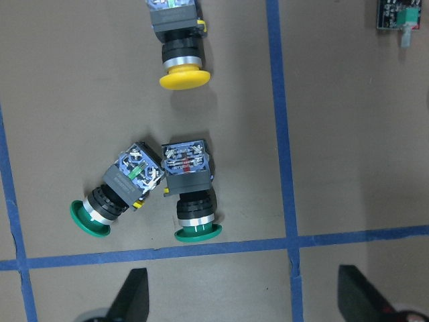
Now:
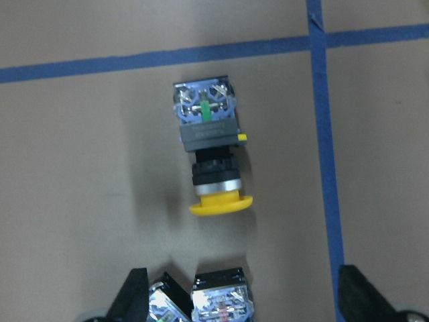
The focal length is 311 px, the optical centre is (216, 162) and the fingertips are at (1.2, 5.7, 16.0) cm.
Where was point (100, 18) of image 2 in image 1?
out of view
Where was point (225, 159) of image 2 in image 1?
[186, 39]
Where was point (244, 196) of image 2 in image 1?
[203, 70]
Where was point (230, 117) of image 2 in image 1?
[190, 4]
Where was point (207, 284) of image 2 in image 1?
[174, 144]
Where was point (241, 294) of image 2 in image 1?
[200, 148]
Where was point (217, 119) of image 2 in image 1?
[180, 6]
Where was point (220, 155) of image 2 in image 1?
[182, 36]
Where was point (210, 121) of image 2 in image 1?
[174, 7]
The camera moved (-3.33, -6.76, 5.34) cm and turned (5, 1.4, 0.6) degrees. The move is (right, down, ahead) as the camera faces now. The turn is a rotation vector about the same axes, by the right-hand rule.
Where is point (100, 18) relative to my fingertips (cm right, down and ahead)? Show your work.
Match in image 1: out of view, so can't triangulate
Estimated depth ≈ 20.5 cm
Right of the camera = (x - centre x) * depth / focal length = (100 - 216) * 20.5 / 311 = -7.6 cm
Down from the camera = (y - centre y) * depth / focal length = (18 - 162) * 20.5 / 311 = -9.5 cm
From the fingertips = (right, down, depth) - fingertips = (-7.6, -9.5, 20.5) - (1.2, 5.7, 16.0) = (-8.8, -15.2, 4.5) cm
Would the fingertips close on that exact spot? no
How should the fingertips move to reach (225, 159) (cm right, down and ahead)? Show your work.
Match in image 1: (186, 39)
Lens distortion: small
With the camera's turn undone = (186, 39) rotated by (-5, -1.4, -0.6) degrees = (178, 69)
Disparity in y = 69 - 159 = -90 px
Pixels from centre = 69 - 162 = -93 px
Depth = (focal length * move down - pixels from centre * move ahead) / disparity = (311 * (-6.76) - (-93) * 5.34) / (-90) = (-2102.36 - (-496.62)) / (-90) = -1605.74 / (-90) = 17.8 cm
Right of the camera = (x - centre x) * depth / focal length = (225 - 216) * 17.8 / 311 = 0.5 cm
Down from the camera = (y - centre y) * depth / focal length = (159 - 162) * 17.8 / 311 = -0.2 cm
From the fingertips = (right, down, depth) - fingertips = (0.5, -0.2, 17.8) - (1.2, 5.7, 16.0) = (-0.7, -5.9, 1.8) cm
Would the fingertips close on that exact spot? no
